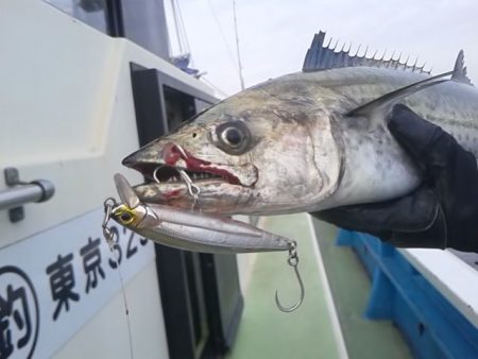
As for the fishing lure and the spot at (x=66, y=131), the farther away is the spot at (x=66, y=131).
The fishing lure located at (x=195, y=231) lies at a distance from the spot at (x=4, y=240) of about 0.133 m.
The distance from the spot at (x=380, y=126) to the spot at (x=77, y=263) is 0.235 m.
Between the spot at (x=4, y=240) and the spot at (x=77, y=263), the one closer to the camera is the spot at (x=4, y=240).
